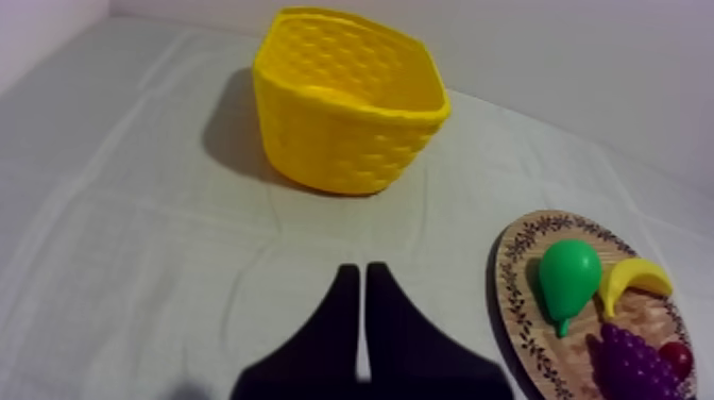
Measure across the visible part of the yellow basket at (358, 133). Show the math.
True size ≈ 17.4 cm
Opposite edges: (253, 70), (429, 139)
Size in the image = √((429 − 253)² + (139 − 70)²) = 189 px
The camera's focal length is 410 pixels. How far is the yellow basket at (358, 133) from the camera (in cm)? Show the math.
Depth = focal length × true size / size in the image = 410 × 17.4 / 189 = 37.7 cm
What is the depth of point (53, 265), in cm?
26.8
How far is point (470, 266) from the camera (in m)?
0.40
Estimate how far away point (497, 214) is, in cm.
48.2
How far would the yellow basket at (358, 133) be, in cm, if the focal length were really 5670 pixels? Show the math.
Depth = focal length × true size / size in the image = 5670 × 17.4 / 189 = 522.0 cm
